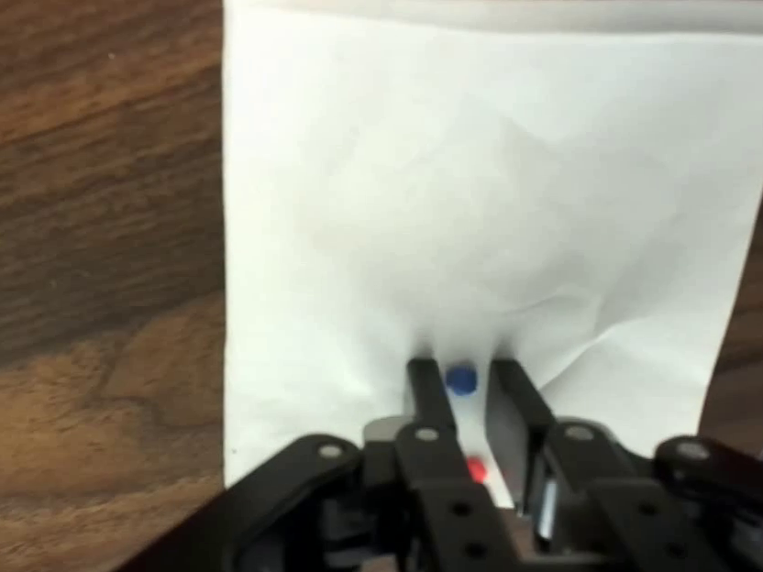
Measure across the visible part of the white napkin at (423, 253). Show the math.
Real size ≈ 12.3 cm
Endpoints: (226, 253), (746, 253)
Apparent size = 746 - 226 = 520 px
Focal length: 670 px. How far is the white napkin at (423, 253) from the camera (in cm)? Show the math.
Distance from the camera = focal length × real size / apparent size = 670 × 12.3 / 520 = 15.8 cm
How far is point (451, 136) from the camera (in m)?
0.150
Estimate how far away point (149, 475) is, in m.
0.183
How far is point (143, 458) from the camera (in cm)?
18.1
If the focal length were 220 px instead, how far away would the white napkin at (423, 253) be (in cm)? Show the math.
Distance from the camera = focal length × real size / apparent size = 220 × 12.3 / 520 = 5.2 cm
